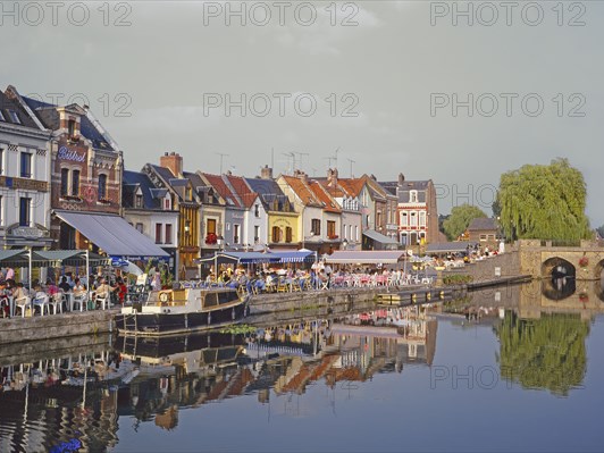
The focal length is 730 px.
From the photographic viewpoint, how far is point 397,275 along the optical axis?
2091 inches

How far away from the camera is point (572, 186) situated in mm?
73729

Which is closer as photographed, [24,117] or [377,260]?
[24,117]

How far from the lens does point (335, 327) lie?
35.9m

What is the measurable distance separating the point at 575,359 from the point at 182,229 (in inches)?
1060

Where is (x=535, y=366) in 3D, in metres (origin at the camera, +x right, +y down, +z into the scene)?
(8.37, 5.01, 26.11)

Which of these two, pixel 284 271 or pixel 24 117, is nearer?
pixel 24 117

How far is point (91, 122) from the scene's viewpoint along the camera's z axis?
4202 centimetres

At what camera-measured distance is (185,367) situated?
24022mm

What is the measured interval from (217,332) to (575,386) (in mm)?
15159

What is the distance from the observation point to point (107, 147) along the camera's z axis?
4138 cm

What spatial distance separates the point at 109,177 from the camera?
4132 cm

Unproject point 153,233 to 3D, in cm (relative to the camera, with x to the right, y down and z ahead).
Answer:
(-900, 41, 4463)

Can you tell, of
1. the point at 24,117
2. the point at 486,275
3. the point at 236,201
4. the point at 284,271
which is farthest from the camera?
the point at 486,275

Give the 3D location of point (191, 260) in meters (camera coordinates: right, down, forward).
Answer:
(-7.25, 2.23, 48.04)

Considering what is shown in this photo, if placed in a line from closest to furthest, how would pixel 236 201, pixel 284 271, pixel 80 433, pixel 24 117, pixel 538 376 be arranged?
pixel 80 433
pixel 538 376
pixel 24 117
pixel 284 271
pixel 236 201

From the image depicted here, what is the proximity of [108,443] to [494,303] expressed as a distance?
40.1 metres

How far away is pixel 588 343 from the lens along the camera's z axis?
32163 millimetres

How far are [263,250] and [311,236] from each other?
488 inches

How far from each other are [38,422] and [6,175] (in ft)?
67.3

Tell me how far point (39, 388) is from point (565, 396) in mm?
14759

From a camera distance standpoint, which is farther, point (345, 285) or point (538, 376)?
point (345, 285)

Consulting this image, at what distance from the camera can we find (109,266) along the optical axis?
120 feet
